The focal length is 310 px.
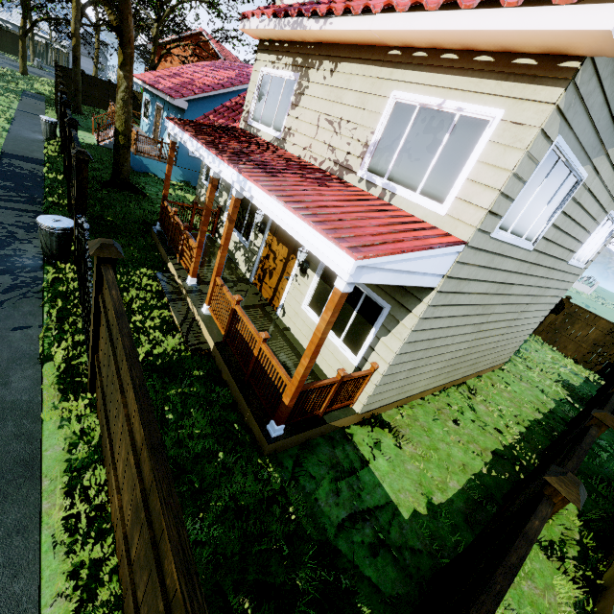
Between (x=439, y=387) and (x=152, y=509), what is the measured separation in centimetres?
754

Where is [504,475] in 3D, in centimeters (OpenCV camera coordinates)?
(410, 350, 638)

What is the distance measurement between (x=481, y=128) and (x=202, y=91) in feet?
49.6

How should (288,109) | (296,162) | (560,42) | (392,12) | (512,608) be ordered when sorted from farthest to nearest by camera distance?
1. (288,109)
2. (296,162)
3. (392,12)
4. (512,608)
5. (560,42)

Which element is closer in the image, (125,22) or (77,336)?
(77,336)

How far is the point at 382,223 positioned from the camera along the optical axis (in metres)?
4.20

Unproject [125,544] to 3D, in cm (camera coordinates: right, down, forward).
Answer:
(-158, 207, 267)

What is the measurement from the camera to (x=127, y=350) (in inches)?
101

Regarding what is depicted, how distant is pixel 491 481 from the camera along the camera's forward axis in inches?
241

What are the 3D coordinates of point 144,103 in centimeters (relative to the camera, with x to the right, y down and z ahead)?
(-1126, -1412, 2127)

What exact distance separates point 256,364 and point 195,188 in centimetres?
1570

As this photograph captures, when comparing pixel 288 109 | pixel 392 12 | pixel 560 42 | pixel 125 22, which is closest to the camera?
pixel 560 42

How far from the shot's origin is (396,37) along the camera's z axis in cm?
476

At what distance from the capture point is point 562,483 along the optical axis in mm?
2982

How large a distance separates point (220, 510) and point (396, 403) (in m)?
4.30

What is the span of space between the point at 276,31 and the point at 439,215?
6.08 metres

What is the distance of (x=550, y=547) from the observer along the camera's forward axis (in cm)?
528

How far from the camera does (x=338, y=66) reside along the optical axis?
19.9ft

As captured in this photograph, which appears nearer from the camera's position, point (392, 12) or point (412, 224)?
point (412, 224)

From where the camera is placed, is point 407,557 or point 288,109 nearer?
point 407,557

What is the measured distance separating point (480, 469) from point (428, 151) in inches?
242

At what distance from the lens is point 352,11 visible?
16.8ft

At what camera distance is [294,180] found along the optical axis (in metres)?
5.19
